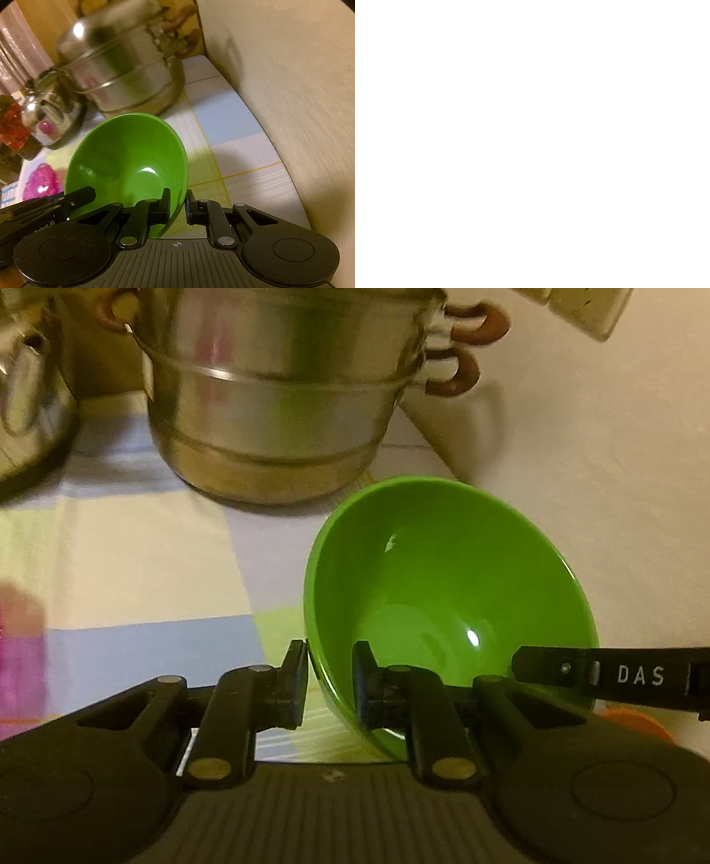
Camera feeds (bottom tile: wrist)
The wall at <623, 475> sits 31.7 cm from the camera.
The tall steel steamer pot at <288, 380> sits 28.2 cm from the camera.
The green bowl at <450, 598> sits 22.9 cm from the camera.
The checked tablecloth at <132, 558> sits 31.9 cm from the camera.
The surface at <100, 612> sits 28.2 cm from the camera.
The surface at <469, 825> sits 5.0 cm from the camera.
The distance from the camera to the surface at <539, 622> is 20.5 cm.
